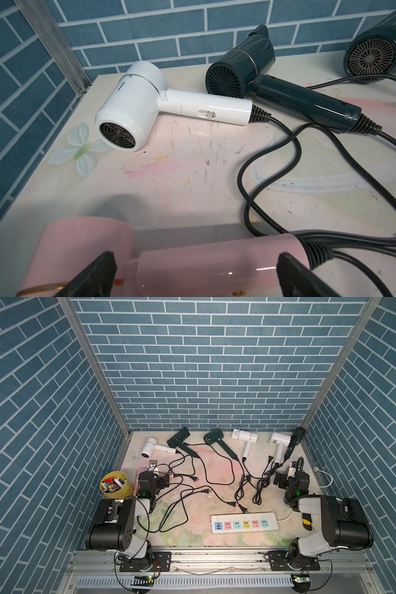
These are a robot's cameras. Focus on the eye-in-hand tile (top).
Could you tell me how far to the left or right the pink blow dryer at pixel 85,238 is from the fingers?
left by 8 centimeters

How far ahead of the fingertips, in the direction they point, is the pink blow dryer at pixel 85,238?
2 centimeters

